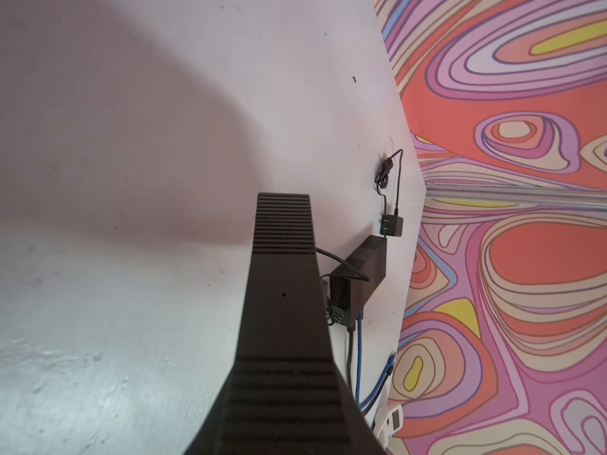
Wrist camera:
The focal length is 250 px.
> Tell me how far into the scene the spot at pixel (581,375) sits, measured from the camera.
615 mm
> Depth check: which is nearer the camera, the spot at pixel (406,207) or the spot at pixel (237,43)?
the spot at pixel (237,43)
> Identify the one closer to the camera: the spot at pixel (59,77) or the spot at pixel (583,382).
the spot at pixel (59,77)
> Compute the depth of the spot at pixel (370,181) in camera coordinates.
404 mm
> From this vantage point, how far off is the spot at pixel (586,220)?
685 mm
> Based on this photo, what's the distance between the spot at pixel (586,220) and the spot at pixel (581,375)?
338 mm
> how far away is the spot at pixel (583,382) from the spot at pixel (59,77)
948 mm
